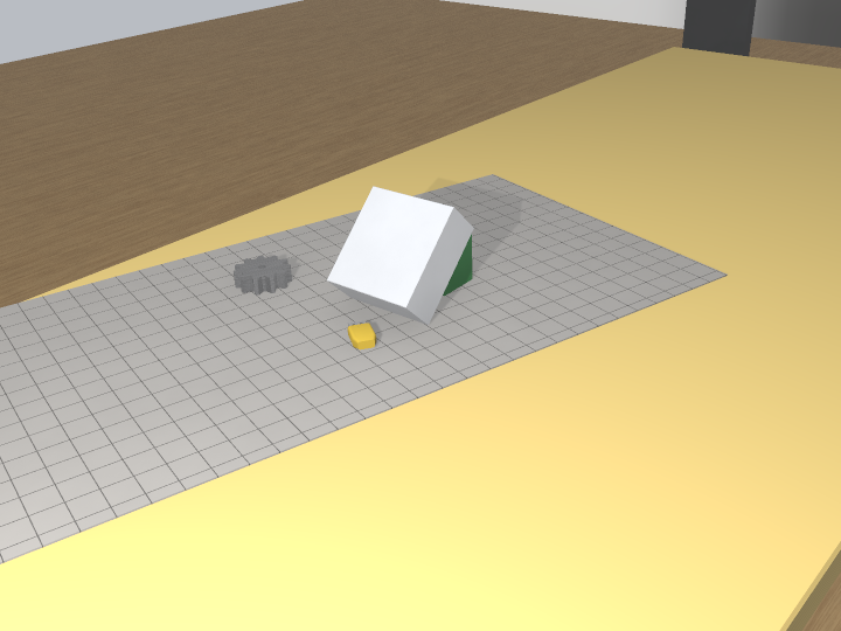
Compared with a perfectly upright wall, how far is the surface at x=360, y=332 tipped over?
88 deg
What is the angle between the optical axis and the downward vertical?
62 deg
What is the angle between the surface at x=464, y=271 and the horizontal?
90 deg
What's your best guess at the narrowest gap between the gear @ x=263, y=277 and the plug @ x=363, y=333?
10 centimetres
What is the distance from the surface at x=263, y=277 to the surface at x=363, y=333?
13 centimetres
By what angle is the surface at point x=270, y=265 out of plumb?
89 deg
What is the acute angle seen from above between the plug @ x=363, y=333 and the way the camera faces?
15 deg
